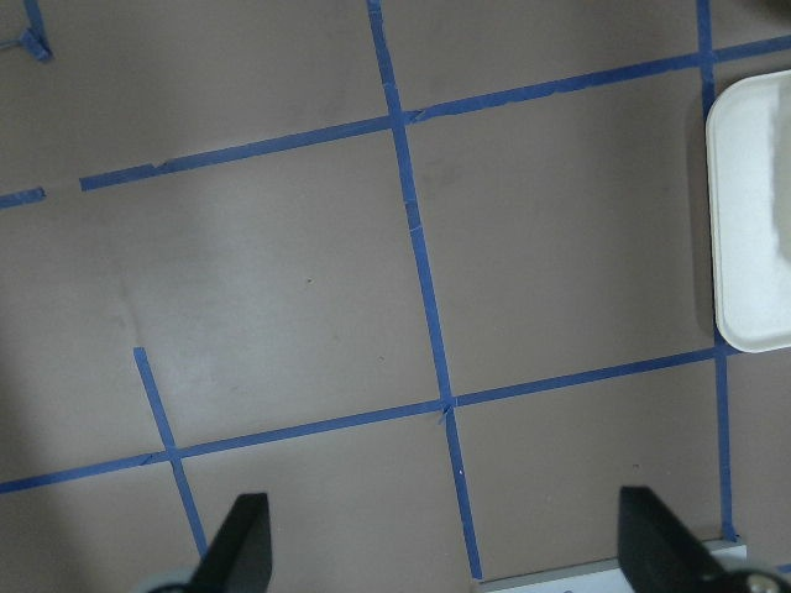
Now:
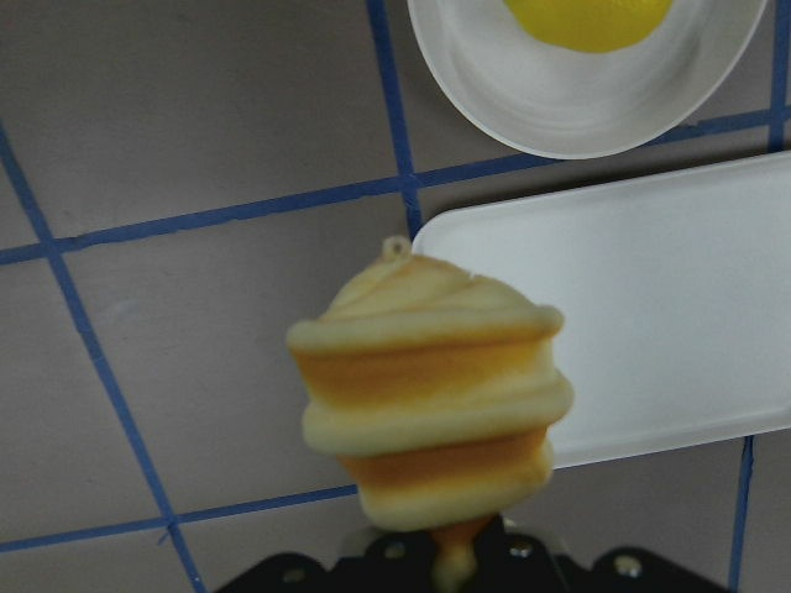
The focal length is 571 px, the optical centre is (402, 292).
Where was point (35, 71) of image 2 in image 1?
out of view
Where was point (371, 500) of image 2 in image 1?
moved
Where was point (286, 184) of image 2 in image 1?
[604, 60]
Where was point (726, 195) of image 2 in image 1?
out of view
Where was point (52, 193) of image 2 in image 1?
[408, 69]
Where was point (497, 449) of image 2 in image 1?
out of view
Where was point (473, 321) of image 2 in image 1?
out of view
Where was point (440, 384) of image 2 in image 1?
out of view
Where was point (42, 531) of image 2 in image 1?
[326, 415]
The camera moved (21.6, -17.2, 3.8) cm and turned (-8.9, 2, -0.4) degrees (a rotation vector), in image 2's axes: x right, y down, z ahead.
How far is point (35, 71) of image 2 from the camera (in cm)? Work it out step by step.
Match in image 1: out of view, so can't triangulate
Depth ≈ 33.6 cm
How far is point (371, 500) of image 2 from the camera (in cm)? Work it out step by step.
Match in image 1: it moved, so can't triangulate
Depth ≈ 11.2 cm
